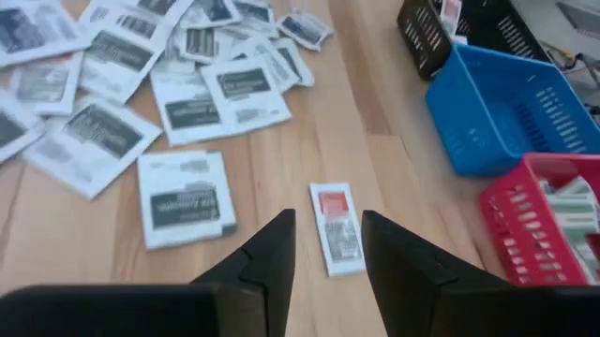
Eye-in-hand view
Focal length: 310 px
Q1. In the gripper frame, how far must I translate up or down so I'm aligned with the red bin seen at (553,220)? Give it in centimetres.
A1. Down: 4.7cm.

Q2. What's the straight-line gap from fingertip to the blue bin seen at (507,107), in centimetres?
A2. 34.0cm.

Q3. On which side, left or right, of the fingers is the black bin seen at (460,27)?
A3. Right.

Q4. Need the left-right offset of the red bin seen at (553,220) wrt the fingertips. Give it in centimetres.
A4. Right: 15.9cm.

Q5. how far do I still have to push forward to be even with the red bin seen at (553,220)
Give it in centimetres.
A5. 8.1cm.

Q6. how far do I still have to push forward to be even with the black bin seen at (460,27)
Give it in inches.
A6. 12.8in.

